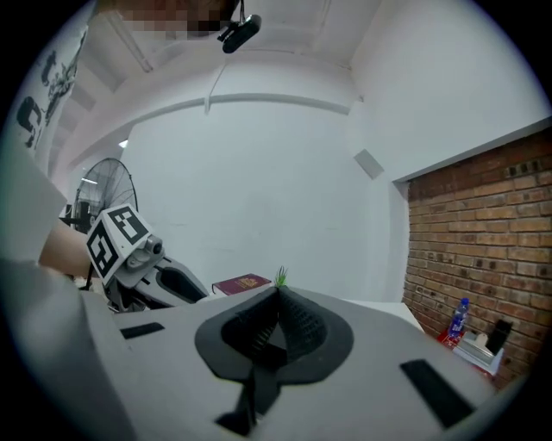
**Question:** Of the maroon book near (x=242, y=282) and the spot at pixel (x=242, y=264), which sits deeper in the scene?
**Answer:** The spot at pixel (x=242, y=264)

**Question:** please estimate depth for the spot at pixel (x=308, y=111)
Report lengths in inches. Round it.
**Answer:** 39 inches

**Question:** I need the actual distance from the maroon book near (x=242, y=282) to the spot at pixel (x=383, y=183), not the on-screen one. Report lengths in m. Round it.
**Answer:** 1.21 meters

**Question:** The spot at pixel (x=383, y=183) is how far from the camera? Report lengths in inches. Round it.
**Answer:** 34 inches

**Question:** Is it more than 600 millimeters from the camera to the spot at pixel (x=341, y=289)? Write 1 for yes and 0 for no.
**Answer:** 1

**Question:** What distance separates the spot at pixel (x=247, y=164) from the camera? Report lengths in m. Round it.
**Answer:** 0.92 meters

